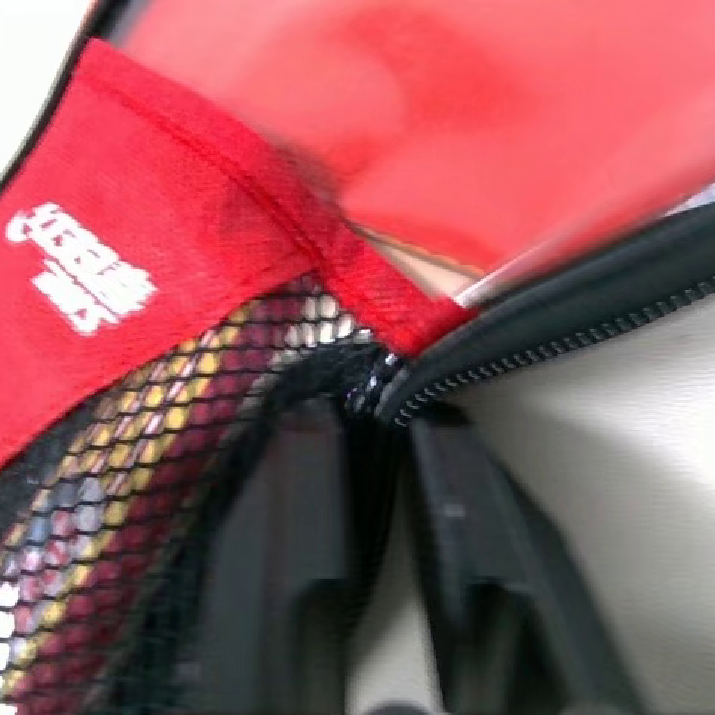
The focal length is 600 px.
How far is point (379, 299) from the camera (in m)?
0.091
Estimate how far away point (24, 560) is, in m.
0.093
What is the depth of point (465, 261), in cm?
8.9
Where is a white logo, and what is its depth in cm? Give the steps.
Location: (95, 287)
Endpoints: (45, 294), (98, 241)
Size in pixels = sqrt((98 - 45)**2 + (294 - 241)**2) = 75 px
True size ~ 1.4 cm
Depth = focal length * true size / size in pixels = 600 * 1.4 / 75 = 11.2 cm
